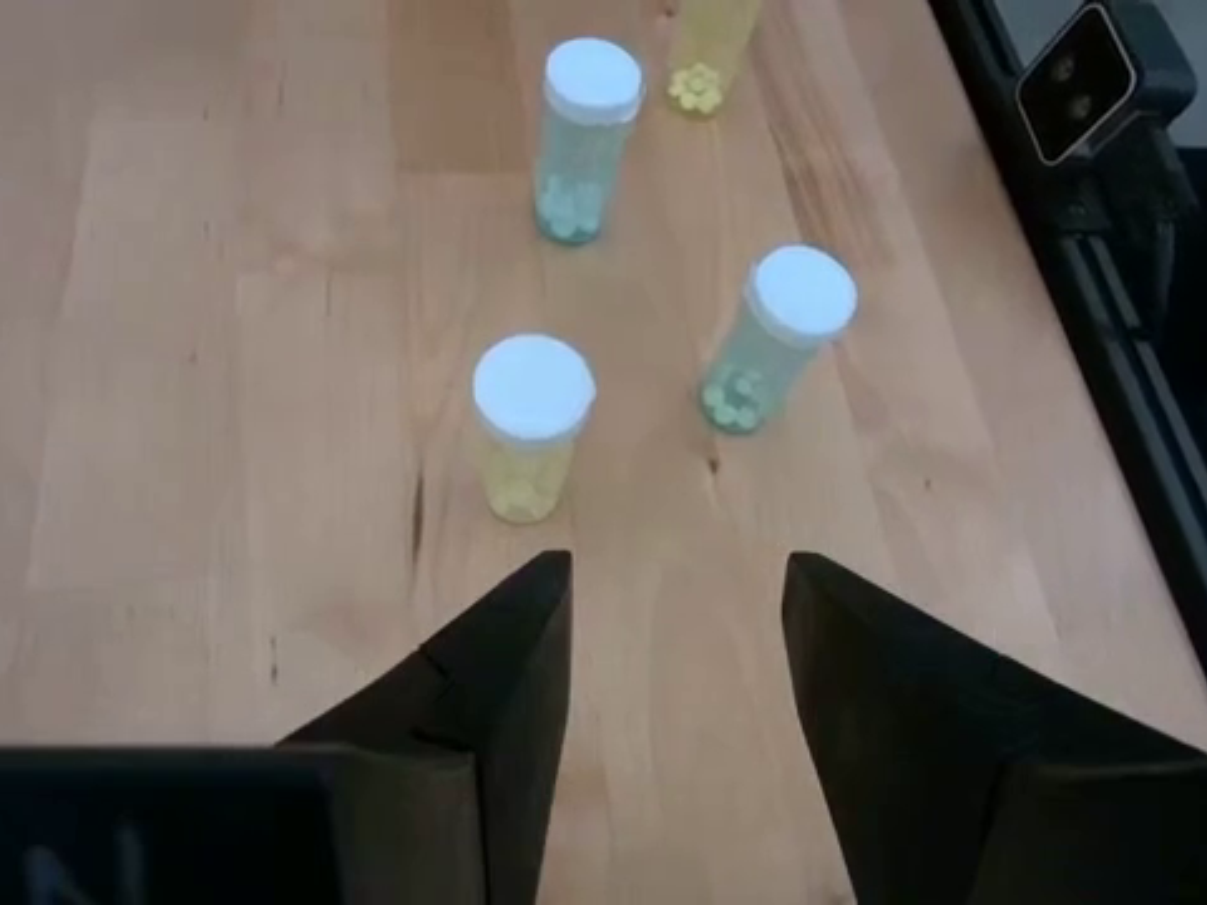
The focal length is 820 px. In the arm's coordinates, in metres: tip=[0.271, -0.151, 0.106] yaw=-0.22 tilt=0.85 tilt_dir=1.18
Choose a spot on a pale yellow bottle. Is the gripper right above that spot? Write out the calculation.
Pale yellow bottle: pixel (534, 431)
Spot straight below the gripper: (558, 741)
Offset right in the picture ≈ -0.016 m
Offset up in the picture ≈ 0.056 m
Picture right, in the arm's axes = (cos(yaw), sin(yaw)) = (cos(-0.22), sin(-0.22)) = (0.976, -0.218)
Picture up, in the arm's axes = (-sin(yaw), cos(yaw)) = (0.218, 0.976)
Move = offset right * picture right + offset up * picture up = -0.016 * (0.976, -0.218) + 0.056 * (0.218, 0.976) = (-0.003, 0.058) m
Target = tip + move = (0.271, -0.151) + (-0.003, 0.058) = (0.268, -0.093) m
Distance to move = sqrt((-0.003)^2 + 0.058^2) = 0.058 m
Lined up (within 0.02 m)? 0.058 >= 0.02, so no
